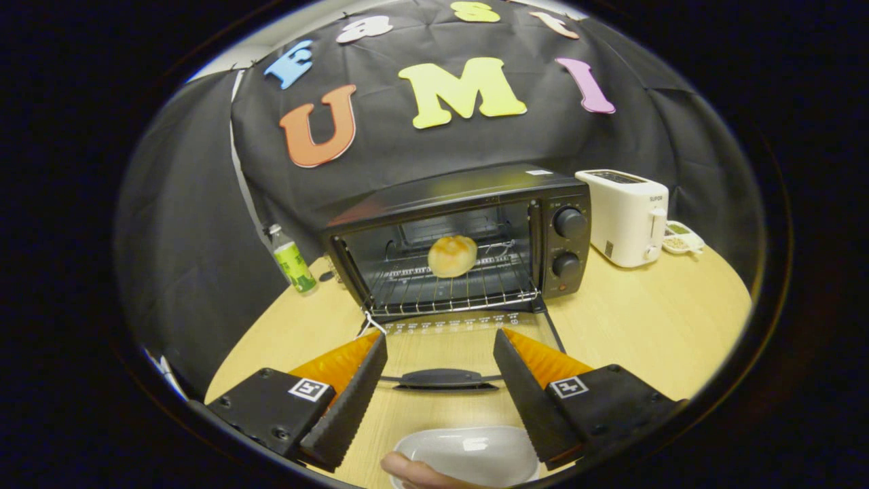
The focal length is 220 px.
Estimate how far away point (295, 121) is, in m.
0.52
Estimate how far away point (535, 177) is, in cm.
24.4
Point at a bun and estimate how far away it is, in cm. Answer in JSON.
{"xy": [451, 253], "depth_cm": 27.9}
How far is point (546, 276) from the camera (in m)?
0.26
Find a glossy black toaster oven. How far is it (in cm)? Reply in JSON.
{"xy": [487, 202], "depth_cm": 21.6}
